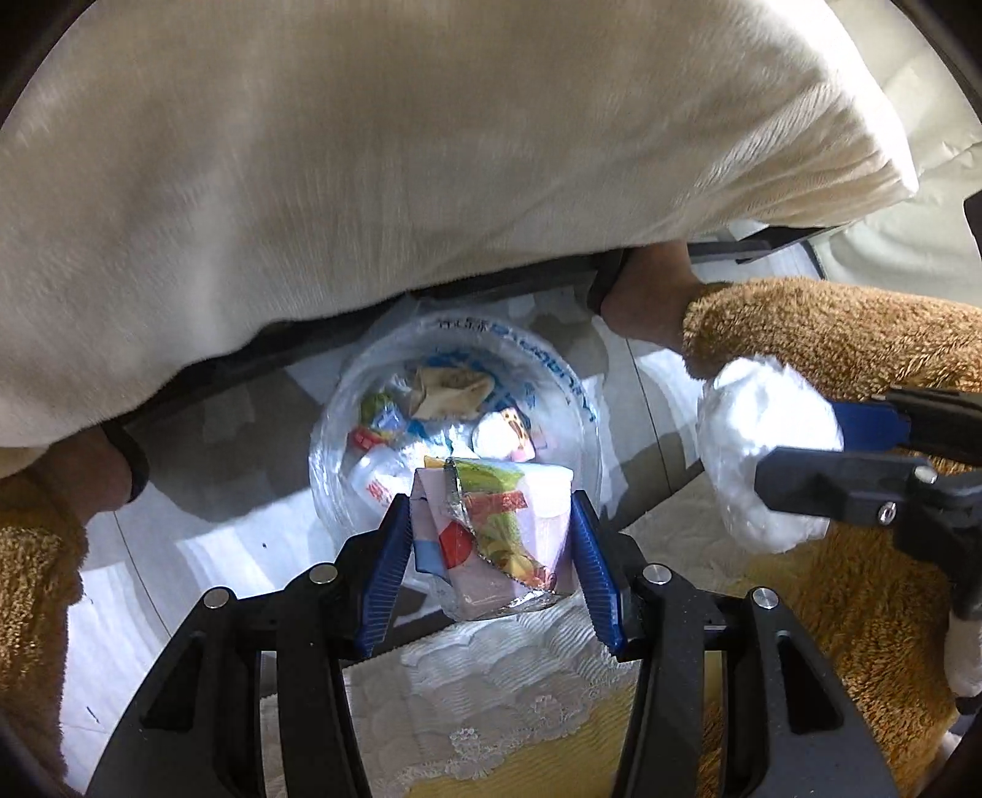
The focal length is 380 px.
open gripper how much for the colourful snack wrapper at pixel (489, 525)? (Unit: centimetres) Just the number.
4
Who's closer to the camera, the cream blanket at pixel (209, 170) or the colourful snack wrapper at pixel (489, 525)?
cream blanket
Estimate the distance that separates the cream blanket at pixel (209, 170) and the colourful snack wrapper at pixel (489, 525). (Unit: centimetres) Just the number.
10
